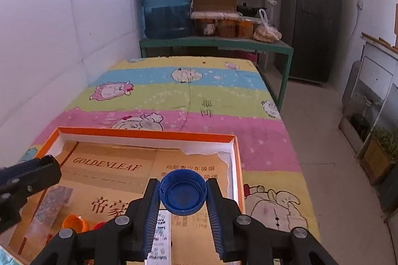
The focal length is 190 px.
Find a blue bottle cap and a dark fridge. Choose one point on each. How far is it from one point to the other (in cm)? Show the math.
Blue bottle cap: pixel (183, 194), depth ≈ 11.8 cm
Dark fridge: pixel (311, 18), depth ≈ 128.0 cm
Offset across the image ≈ 172.5 cm
Depth offset = 128.0 − 11.8 = 116.2 cm
Straight-line distance = √(offset across the image² + depth offset²) = √(172.5² + 116.2²) = 208.0 cm
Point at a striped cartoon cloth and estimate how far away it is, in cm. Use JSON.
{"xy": [186, 92], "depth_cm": 43.0}
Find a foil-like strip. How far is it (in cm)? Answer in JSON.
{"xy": [52, 205], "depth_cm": 18.2}
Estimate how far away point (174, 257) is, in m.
0.16
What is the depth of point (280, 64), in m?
1.91
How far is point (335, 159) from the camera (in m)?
0.90
